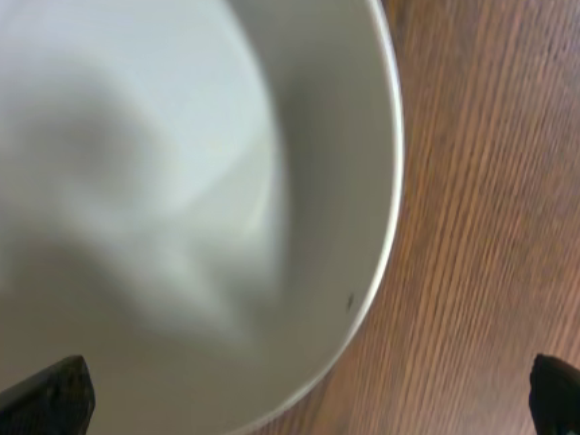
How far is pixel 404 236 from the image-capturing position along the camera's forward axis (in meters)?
0.153

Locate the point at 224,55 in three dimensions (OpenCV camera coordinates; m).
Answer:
(-0.022, -0.053, 0.145)

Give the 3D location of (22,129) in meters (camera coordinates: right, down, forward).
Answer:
(-0.102, -0.033, 0.168)

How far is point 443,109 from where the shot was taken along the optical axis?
0.136 metres

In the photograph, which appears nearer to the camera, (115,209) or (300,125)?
(300,125)

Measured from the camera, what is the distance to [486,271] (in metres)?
0.150

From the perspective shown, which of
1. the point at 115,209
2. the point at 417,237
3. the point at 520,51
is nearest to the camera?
the point at 520,51

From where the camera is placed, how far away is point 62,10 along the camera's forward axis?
15.1cm

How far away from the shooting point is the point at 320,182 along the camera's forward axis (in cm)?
14.9

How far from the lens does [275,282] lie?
6.48 inches

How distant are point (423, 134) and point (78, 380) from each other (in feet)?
0.384

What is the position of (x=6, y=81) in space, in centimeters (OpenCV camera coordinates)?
(-10.5, -5.0, 16.3)

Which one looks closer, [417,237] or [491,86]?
[491,86]

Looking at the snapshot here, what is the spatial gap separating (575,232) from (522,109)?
4.5 centimetres

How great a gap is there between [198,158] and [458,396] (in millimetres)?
136

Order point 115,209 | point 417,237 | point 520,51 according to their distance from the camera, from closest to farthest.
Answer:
point 520,51 → point 417,237 → point 115,209

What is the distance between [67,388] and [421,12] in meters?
0.134

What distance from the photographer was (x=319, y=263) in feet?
0.505

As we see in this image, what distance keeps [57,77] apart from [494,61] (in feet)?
0.487

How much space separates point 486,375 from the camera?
0.537 ft

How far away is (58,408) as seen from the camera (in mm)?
87

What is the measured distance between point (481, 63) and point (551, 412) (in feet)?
0.319

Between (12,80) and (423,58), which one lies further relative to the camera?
(12,80)
